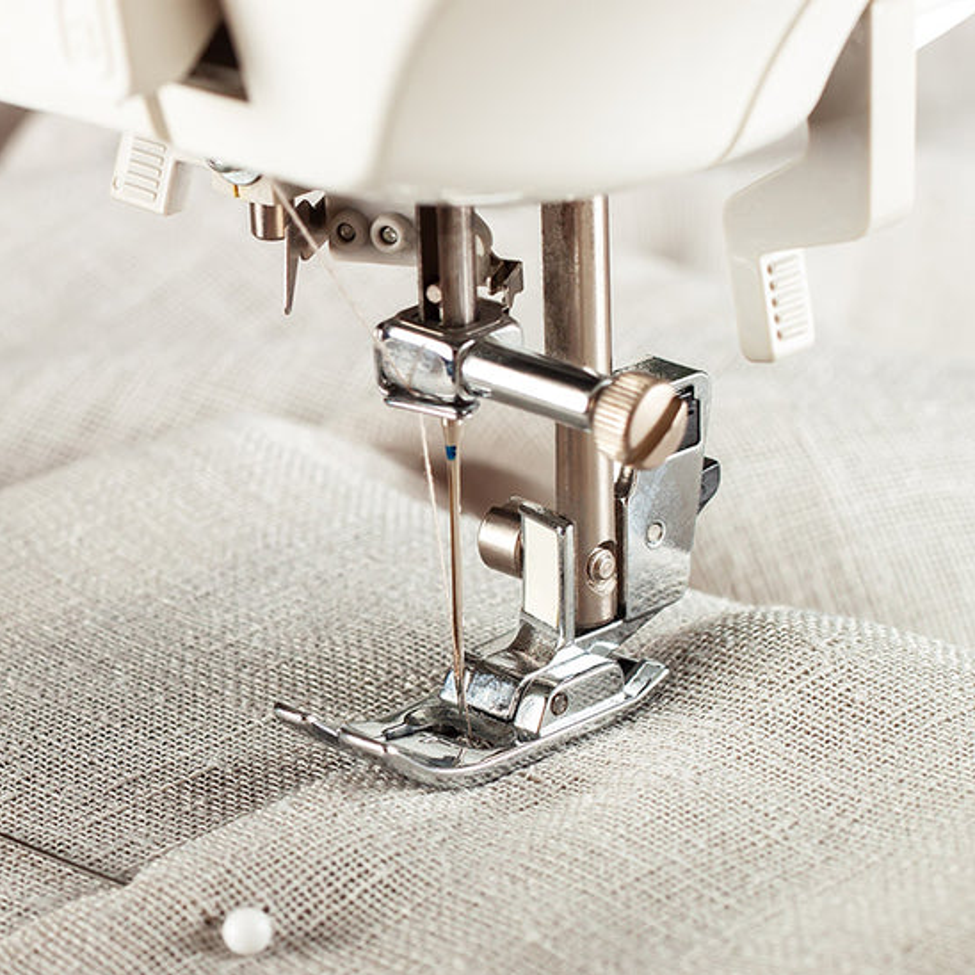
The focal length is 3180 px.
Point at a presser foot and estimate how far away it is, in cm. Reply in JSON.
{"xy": [547, 630], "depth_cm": 29.5}
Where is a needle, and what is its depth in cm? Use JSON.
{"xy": [454, 559], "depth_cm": 28.7}
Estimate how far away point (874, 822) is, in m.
0.28
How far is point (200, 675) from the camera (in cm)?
31.4
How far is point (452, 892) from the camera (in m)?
0.27
